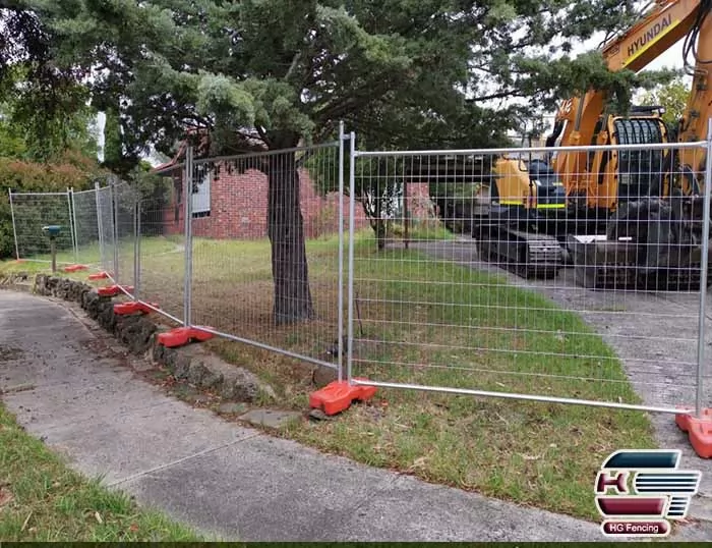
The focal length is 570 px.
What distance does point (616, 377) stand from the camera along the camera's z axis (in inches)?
187

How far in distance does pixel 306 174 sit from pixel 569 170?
5.34 meters

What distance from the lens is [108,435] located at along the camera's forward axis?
13.5 ft

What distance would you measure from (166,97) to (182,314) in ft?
8.00

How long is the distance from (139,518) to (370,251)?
279 cm

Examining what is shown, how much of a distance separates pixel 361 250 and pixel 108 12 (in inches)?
98.7

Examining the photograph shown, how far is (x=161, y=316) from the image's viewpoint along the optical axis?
7176 mm

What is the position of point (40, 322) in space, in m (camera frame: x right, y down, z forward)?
(-4.79, 0.73, 8.64)

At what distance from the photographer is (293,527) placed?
112 inches

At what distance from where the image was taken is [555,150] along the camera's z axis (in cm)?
398

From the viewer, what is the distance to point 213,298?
19.9ft

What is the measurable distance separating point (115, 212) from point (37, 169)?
950cm

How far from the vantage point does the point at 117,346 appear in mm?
7070

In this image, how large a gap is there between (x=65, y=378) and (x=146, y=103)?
2836mm

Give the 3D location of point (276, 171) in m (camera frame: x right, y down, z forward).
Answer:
(-0.75, -0.97, 5.38)

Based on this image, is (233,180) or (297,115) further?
(233,180)

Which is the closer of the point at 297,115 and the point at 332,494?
the point at 332,494

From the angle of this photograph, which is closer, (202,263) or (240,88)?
(240,88)

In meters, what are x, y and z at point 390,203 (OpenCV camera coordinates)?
(0.31, -0.64, 5.16)

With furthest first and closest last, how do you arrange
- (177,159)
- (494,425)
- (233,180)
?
(177,159), (233,180), (494,425)

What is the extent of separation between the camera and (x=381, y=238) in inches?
189

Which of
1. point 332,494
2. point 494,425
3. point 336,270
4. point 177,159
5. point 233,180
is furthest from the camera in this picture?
point 177,159

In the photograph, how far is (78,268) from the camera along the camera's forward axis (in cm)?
1254
